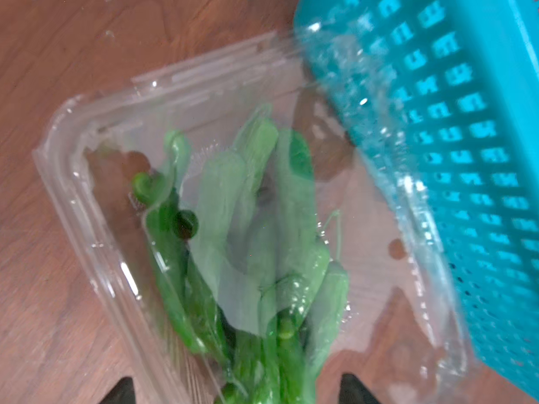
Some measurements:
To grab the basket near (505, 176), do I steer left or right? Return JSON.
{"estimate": "right"}
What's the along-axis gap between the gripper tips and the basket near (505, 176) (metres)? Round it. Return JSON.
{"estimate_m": 0.04}
